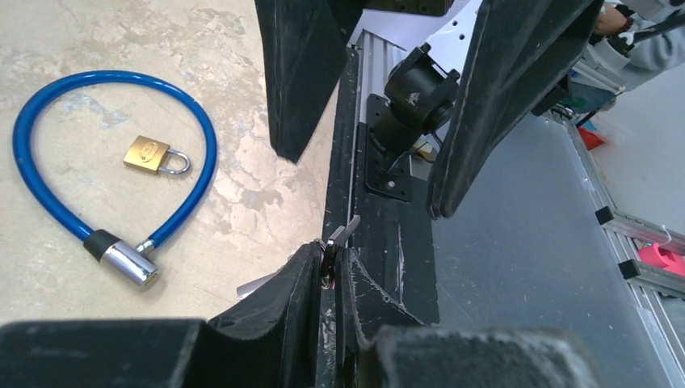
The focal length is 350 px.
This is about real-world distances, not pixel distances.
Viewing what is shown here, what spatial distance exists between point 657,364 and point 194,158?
2.312 feet

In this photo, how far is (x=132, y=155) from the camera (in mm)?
345

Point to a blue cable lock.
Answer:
(48, 202)

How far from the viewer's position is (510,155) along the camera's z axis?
2.184ft

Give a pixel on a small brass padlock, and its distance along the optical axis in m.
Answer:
[151,154], 0.352 m

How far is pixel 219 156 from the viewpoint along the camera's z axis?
0.398 meters

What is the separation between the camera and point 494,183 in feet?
1.941

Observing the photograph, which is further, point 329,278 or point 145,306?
point 145,306

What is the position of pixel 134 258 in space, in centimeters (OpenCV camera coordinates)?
(-17.5, 5.0, 28.2)

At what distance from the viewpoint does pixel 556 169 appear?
0.714m

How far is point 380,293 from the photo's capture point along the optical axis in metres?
0.092

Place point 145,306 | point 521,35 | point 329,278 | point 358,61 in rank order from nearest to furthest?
point 521,35
point 329,278
point 145,306
point 358,61

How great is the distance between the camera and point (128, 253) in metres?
0.282

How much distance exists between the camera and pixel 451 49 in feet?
1.286

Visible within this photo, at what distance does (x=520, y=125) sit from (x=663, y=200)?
2274 millimetres

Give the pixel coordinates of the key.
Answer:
(342, 234)

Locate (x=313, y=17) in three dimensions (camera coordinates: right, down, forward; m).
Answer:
(-0.012, -0.061, 0.118)

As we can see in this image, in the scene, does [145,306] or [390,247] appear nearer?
[145,306]

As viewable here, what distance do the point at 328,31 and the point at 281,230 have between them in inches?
10.98

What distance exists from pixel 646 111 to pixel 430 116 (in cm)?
299.0
